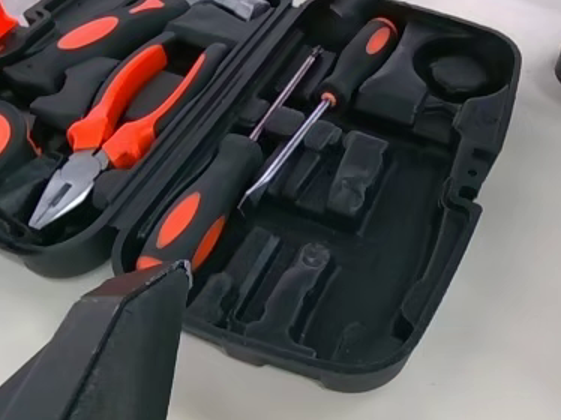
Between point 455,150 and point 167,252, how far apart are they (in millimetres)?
157

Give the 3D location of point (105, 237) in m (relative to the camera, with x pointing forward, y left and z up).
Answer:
(0.279, 0.078, -0.013)

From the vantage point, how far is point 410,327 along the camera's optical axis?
0.240 metres

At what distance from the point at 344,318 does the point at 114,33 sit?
22.3 cm

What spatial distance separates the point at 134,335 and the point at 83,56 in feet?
1.010

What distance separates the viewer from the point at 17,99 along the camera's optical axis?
0.345 meters

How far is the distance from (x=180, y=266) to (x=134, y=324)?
26 millimetres

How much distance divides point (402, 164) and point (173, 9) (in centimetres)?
17.7

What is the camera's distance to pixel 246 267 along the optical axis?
269 millimetres

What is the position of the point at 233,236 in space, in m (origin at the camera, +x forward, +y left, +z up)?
(0.287, 0.022, -0.013)

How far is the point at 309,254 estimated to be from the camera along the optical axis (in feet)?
0.876

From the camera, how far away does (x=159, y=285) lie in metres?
0.092

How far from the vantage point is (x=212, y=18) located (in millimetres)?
379

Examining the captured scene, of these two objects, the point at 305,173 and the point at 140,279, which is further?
the point at 305,173

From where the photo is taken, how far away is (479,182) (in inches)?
11.02

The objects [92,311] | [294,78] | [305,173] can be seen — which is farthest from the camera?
[294,78]

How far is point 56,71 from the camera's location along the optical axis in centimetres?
34.7

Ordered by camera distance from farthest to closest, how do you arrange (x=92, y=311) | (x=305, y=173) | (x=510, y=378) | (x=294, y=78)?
(x=294, y=78) → (x=305, y=173) → (x=510, y=378) → (x=92, y=311)

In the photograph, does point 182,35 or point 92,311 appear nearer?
point 92,311

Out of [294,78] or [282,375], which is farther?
[294,78]

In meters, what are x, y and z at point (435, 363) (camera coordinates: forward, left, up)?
(0.251, -0.068, -0.067)

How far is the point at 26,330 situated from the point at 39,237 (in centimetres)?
4.2

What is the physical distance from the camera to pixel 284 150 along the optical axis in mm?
307
